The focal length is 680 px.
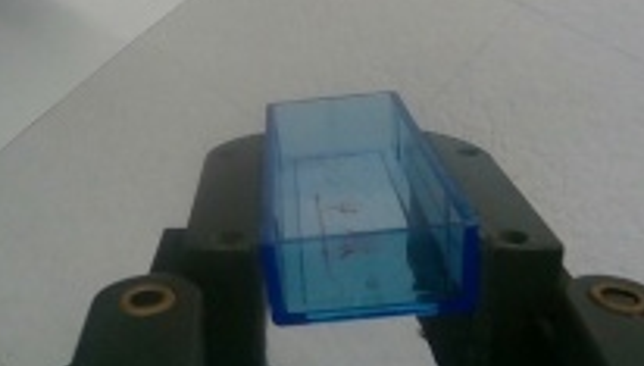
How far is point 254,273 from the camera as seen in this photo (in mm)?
78

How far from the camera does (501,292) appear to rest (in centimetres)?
7.7

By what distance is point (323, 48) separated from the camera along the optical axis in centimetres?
23.4

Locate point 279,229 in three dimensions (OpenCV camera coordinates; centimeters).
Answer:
(-0.5, 0.6, 8.2)

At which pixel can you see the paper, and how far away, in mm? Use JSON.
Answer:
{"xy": [23, 14], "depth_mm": 260}

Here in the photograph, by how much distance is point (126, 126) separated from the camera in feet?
0.742

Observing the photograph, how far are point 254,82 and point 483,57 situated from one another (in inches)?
3.00

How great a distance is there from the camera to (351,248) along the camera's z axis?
0.262ft

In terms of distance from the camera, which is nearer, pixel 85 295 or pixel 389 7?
pixel 85 295

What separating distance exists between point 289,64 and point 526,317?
16.8 cm

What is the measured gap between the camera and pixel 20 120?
0.232m

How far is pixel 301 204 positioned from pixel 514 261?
2.7cm

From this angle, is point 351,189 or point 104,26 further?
point 104,26

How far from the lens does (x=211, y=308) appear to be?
0.255ft

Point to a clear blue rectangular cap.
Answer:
(367, 208)

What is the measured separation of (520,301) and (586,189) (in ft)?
0.433

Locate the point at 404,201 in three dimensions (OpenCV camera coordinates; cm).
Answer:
(1.0, 0.2, 8.6)

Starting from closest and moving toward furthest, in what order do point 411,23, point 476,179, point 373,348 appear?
1. point 476,179
2. point 373,348
3. point 411,23

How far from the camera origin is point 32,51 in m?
0.249
